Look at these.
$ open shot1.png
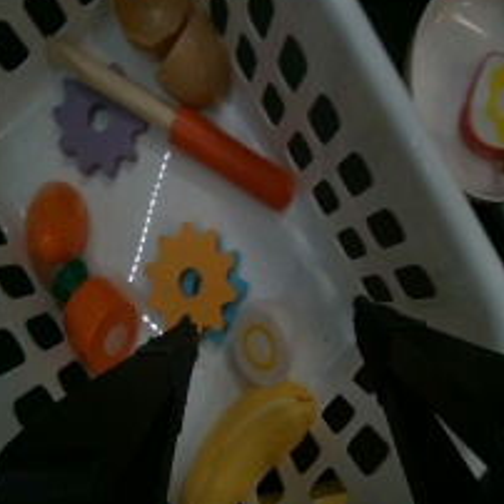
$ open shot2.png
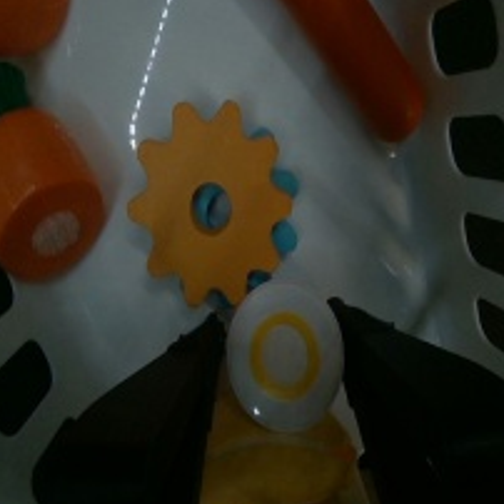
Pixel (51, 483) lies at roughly 70 millimetres from the camera.
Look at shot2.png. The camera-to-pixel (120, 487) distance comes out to 69 millimetres.
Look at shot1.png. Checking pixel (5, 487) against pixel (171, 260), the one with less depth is pixel (5, 487).
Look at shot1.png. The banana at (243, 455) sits 198 millimetres from the camera.
